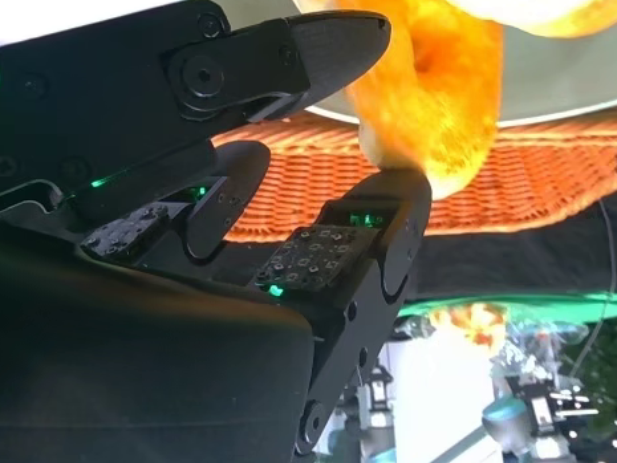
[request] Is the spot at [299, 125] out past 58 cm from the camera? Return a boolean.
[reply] False
